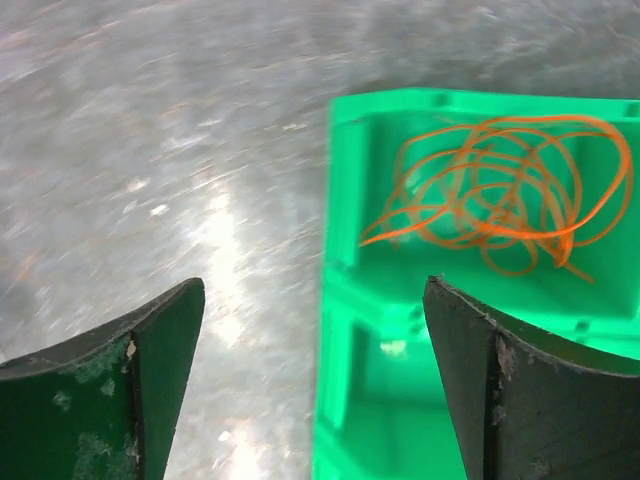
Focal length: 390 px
the green tray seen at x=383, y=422 horizontal side vs hand - right
